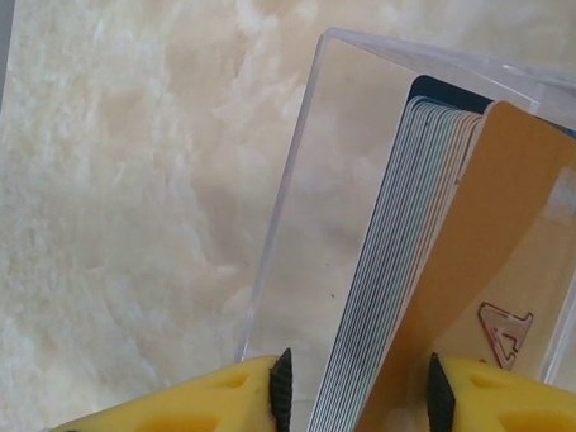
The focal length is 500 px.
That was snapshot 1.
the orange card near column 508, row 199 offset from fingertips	Right 2.6 centimeters, up 3.4 centimeters, forward 0.8 centimeters
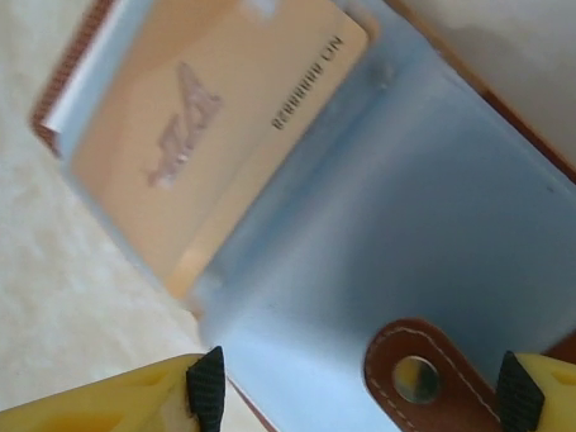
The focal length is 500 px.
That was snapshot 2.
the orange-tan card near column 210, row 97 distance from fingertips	7.3 centimeters
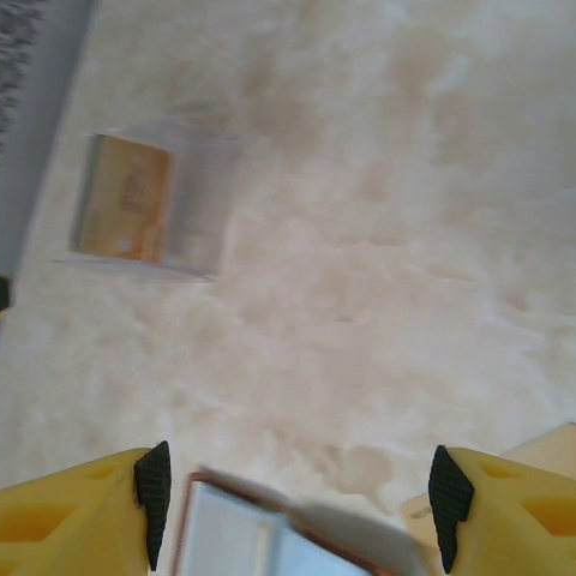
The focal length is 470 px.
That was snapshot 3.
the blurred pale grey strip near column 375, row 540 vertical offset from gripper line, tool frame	Down 12.7 centimeters
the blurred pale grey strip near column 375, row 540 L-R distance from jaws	Right 3.7 centimeters
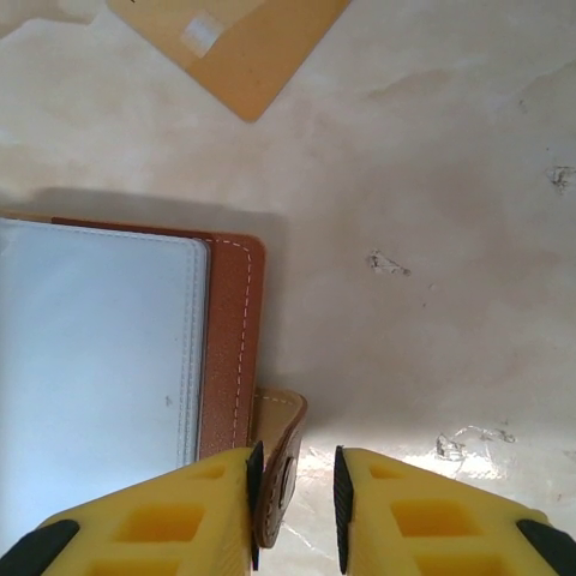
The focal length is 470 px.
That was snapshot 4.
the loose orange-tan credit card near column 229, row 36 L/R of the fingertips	Left
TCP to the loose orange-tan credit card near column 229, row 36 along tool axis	7.4 centimeters
